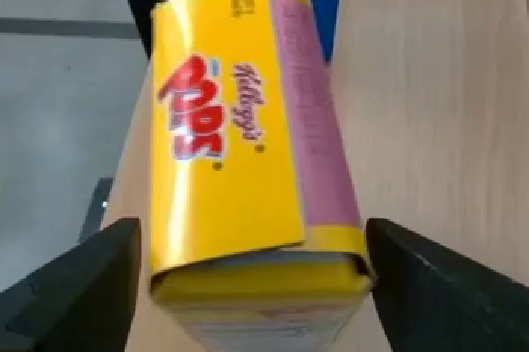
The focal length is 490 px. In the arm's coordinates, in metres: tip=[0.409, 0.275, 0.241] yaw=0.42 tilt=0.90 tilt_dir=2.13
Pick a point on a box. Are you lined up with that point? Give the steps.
Box: pixel (260, 257)
Going straight down, the gripper lands at: (260, 241)
Gap right in the picture ≈ 0.001 m
Gap up in the picture ≈ -0.012 m
Picture right, in the arm's axes = (cos(yaw), sin(yaw)) = (cos(0.42), sin(0.42)) = (0.913, 0.408)
Picture up, in the arm's axes = (-sin(yaw), cos(yaw)) = (-0.408, 0.913)
Move = gap right × picture right + gap up × picture up = 0.001 × (0.913, 0.408) + (-0.012) × (-0.408, 0.913) = (0.006, -0.011) m
New position = tip + move = (0.409, 0.275) + (0.006, -0.011) = (0.415, 0.264) m
Length of the move = √(0.006² + (-0.011)²) = 0.013 m
Lined up (within 0.02 m)? 0.013 < 0.02, so yes
